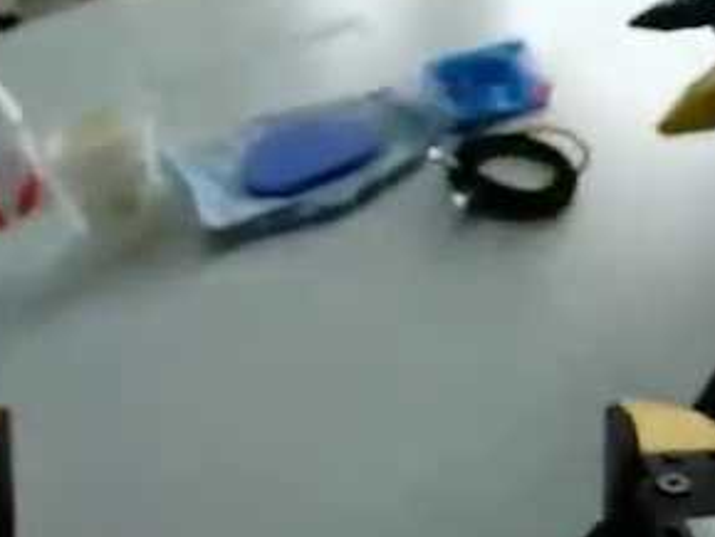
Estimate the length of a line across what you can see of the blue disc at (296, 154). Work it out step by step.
Real span ≈ 11.6 cm
Edges: (241, 173), (375, 129)
Apparent span = √((375 − 241)² + (173 − 129)²) = 141 px
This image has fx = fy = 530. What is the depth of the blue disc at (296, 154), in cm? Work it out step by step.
Depth = focal length × real span / apparent span = 530 × 11.6 / 141 = 43.6 cm
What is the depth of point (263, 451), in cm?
23.0
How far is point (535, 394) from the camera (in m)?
0.235
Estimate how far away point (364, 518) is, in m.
0.198
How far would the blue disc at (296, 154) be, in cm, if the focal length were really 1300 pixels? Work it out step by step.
Depth = focal length × real span / apparent span = 1300 × 11.6 / 141 = 107.0 cm
